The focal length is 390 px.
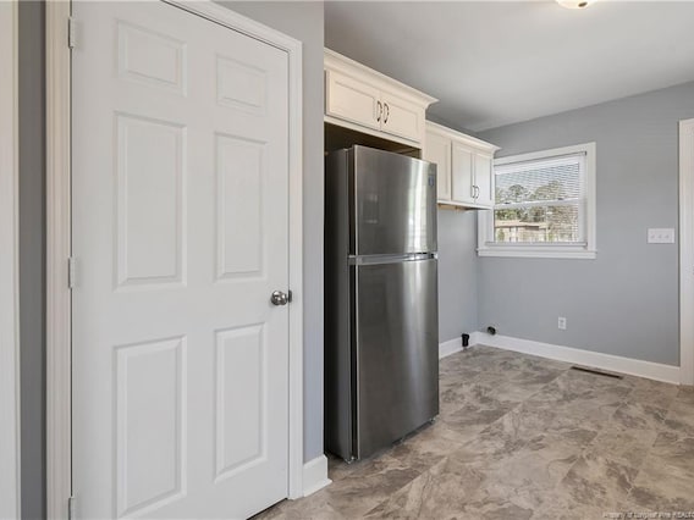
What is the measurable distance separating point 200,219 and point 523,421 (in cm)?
239

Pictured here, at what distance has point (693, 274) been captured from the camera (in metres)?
3.19

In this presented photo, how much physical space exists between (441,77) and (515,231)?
196 cm

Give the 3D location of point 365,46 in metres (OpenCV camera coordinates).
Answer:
(0.12, -1.42, 2.60)

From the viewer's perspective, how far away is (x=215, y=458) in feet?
5.10

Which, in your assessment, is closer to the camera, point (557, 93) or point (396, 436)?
point (396, 436)

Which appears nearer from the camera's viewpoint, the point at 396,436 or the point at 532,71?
the point at 396,436

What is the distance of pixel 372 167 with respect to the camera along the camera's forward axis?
2076 millimetres

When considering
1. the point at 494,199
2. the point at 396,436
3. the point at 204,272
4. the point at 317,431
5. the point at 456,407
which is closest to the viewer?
the point at 204,272

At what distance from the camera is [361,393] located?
206cm

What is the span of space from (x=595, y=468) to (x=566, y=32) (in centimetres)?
252

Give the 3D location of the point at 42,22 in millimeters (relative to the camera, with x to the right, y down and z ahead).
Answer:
(-913, -711, 1158)

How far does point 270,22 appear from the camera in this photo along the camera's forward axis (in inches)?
66.9

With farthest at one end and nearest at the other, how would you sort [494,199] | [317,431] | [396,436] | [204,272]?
[494,199], [396,436], [317,431], [204,272]

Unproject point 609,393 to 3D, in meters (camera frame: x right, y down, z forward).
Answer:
(2.04, 1.04, 3.06)

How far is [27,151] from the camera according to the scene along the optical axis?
3.74ft

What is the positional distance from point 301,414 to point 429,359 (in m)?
0.99

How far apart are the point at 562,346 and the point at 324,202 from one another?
10.3ft

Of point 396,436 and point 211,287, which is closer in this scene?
point 211,287

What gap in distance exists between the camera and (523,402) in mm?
2910

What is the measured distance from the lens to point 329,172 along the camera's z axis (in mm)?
2136

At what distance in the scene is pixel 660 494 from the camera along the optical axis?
1.82m

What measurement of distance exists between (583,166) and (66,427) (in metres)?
4.29
